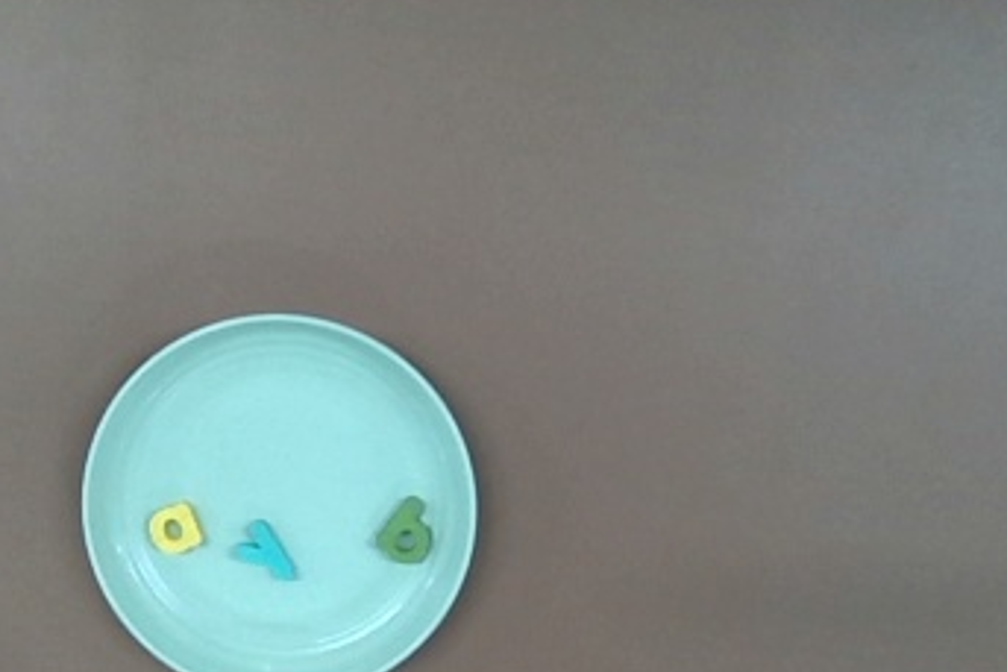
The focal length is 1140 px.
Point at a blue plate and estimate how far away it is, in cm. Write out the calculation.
Location: (277, 503)
Edges: (83, 507), (474, 507)
Span in the image = 474 - 83 = 391 px
Actual span ≈ 19.8 cm
Depth = focal length · actual span / span in the image = 1140 · 19.8 / 391 = 57.7 cm
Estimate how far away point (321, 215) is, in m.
0.568
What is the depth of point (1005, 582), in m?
0.585
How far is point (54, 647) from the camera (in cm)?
61.5
